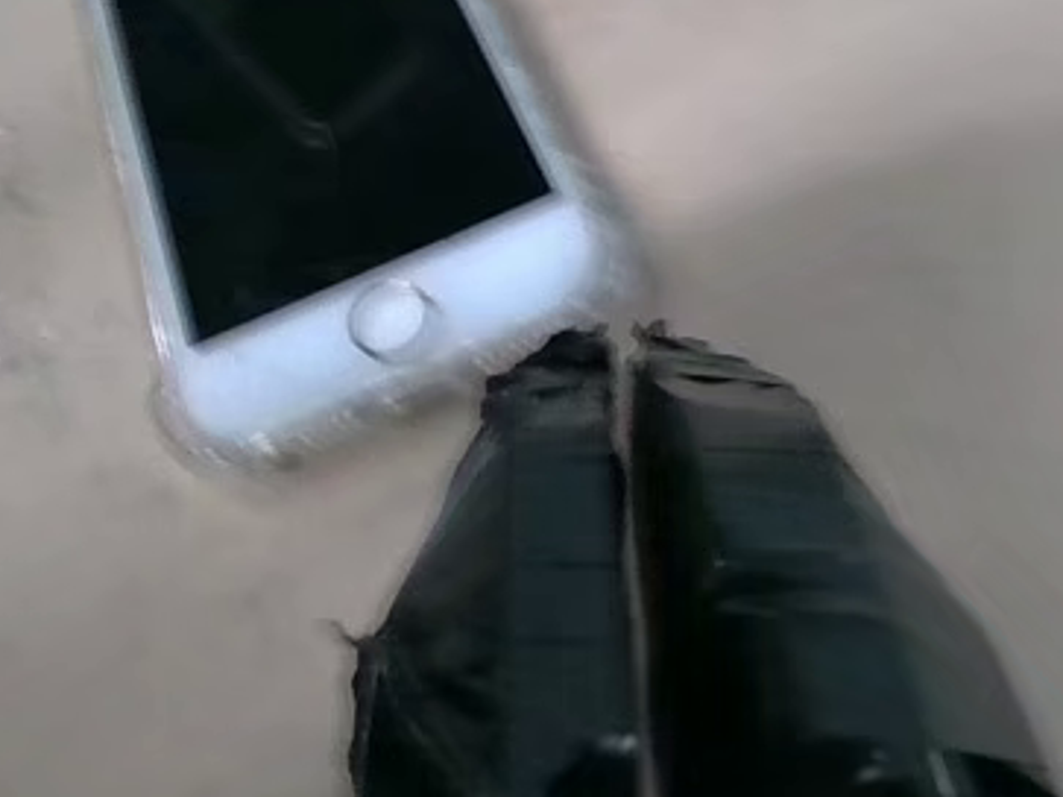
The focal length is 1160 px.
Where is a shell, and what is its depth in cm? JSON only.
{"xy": [180, 423], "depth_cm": 14.7}
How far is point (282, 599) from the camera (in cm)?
13.3
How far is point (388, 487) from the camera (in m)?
0.137
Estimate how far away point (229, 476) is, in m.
0.142
